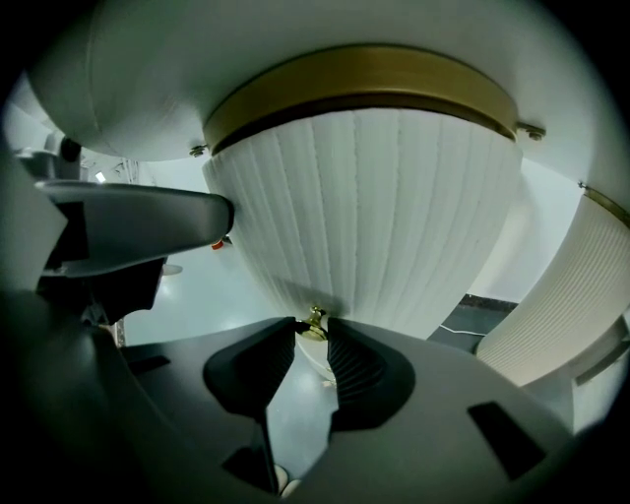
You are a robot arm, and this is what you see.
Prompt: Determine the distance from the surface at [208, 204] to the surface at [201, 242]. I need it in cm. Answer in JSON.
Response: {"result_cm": 2.0}

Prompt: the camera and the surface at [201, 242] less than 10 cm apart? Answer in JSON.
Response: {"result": true}

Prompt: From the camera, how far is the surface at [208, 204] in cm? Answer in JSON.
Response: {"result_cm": 6.1}

